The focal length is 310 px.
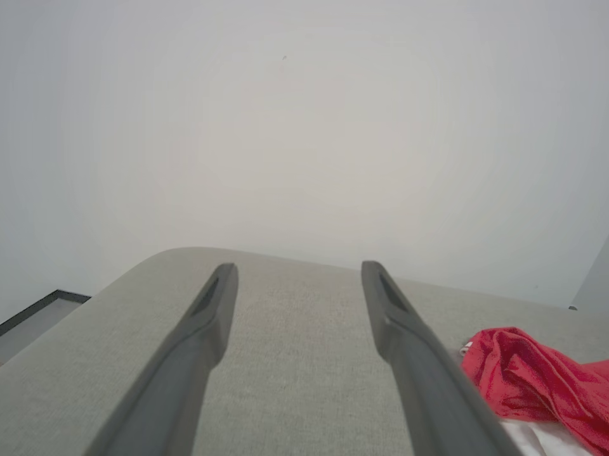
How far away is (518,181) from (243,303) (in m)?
0.580

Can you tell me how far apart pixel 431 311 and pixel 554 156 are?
43.3cm

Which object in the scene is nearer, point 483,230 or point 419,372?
point 419,372

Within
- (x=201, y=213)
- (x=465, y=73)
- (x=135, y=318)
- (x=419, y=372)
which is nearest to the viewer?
(x=419, y=372)

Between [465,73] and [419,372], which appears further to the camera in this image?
[465,73]

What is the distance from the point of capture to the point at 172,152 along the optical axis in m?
0.673

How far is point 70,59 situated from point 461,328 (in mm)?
854

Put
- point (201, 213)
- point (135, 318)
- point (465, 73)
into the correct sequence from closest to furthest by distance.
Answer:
point (135, 318), point (465, 73), point (201, 213)

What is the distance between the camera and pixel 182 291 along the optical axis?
429 millimetres

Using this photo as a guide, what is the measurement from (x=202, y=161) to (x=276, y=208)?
18.8 centimetres

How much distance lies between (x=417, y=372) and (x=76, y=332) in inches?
15.82

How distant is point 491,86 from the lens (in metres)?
0.555

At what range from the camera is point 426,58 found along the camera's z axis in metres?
0.545

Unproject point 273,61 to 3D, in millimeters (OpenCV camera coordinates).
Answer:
(-59, -309, 574)

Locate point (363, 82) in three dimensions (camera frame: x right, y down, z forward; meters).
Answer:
(0.108, -0.268, 0.570)

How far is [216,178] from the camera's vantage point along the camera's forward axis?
682mm

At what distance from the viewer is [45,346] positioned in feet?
1.054

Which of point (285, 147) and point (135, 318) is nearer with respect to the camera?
point (135, 318)

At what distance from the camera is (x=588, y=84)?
21.24 inches

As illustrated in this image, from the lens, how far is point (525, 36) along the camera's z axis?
20.45 inches

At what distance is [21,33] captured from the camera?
1.976 ft

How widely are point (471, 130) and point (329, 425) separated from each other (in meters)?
0.561

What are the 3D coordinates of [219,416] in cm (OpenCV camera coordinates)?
(-7.1, 15.8, 26.3)
